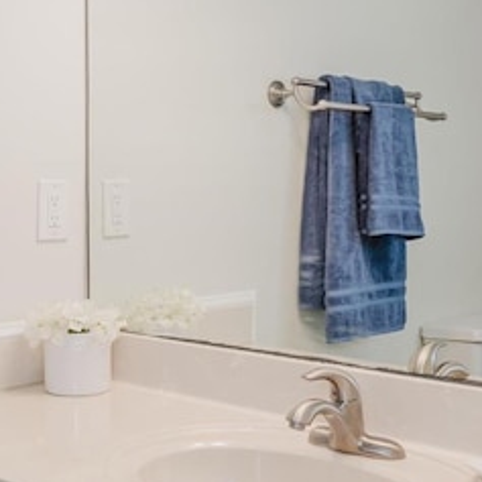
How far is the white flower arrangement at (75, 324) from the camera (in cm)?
184.2
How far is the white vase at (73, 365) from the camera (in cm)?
185.6
